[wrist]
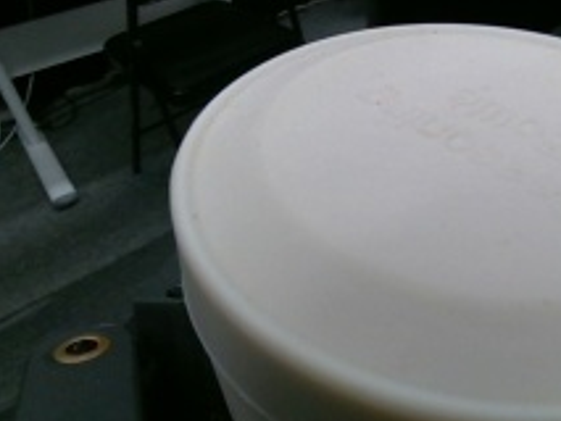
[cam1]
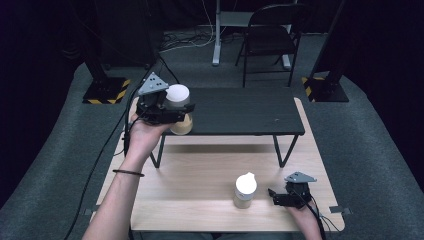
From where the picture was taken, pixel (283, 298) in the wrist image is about 64 mm away.
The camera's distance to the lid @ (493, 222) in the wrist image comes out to 68 mm.
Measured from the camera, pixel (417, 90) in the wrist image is 89 mm away.
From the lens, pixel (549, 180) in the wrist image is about 72 mm away.
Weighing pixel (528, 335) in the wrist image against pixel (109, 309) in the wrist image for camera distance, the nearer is pixel (528, 335) in the wrist image.
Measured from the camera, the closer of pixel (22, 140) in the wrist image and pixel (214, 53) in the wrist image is pixel (214, 53) in the wrist image.
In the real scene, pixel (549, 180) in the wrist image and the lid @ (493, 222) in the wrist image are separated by 12 mm, point to point.
